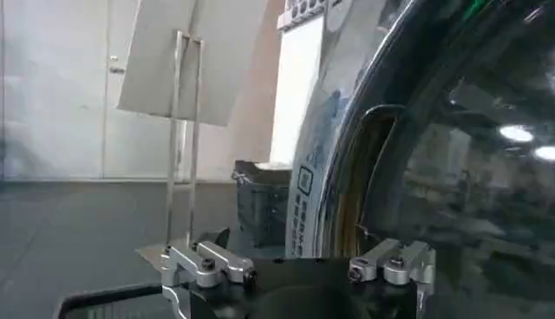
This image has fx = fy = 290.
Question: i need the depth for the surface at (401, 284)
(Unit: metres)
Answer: 0.126 metres

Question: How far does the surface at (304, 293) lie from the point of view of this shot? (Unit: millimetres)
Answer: 119 millimetres

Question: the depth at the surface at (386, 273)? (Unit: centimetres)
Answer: 13.0 centimetres

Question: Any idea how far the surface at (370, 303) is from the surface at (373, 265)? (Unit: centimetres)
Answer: 2.0 centimetres

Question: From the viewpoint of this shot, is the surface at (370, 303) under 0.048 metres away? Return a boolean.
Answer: false

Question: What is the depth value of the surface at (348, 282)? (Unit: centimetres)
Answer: 12.8 centimetres

